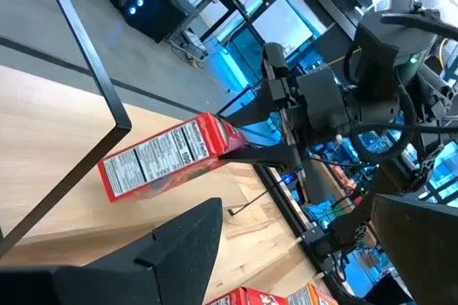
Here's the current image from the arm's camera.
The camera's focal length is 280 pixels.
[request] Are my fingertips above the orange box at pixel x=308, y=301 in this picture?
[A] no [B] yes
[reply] B
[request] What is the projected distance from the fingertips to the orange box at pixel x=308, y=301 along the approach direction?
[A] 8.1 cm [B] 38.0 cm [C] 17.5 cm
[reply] C
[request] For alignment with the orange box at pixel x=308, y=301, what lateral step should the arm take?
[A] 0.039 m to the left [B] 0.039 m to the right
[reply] B
